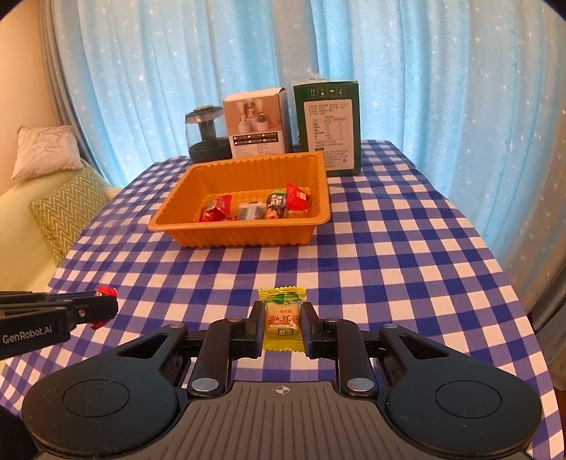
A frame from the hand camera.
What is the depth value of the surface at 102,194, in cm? 113.7 centimeters
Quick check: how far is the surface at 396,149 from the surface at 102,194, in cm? 135.6 centimeters
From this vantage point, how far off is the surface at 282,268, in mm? 363 millimeters
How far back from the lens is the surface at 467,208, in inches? 30.4 inches
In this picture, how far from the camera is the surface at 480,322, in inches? 9.5 inches
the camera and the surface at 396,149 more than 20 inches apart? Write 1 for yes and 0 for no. 1
